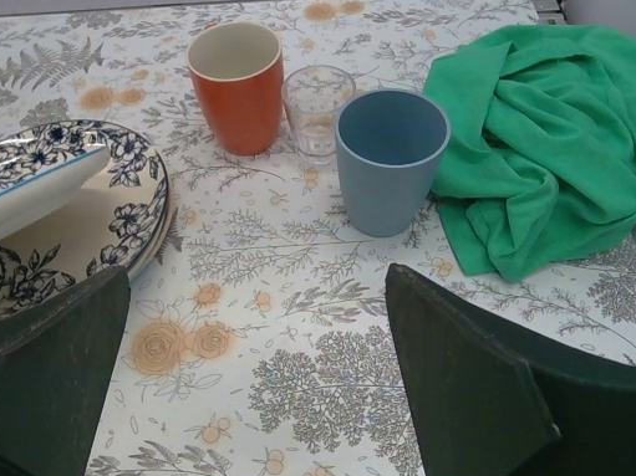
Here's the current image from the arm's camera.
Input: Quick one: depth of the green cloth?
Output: 328 millimetres
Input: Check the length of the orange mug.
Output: 117 millimetres
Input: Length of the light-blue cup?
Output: 113 millimetres
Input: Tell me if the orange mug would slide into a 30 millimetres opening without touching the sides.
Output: No
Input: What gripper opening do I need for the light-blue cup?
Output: 68 millimetres
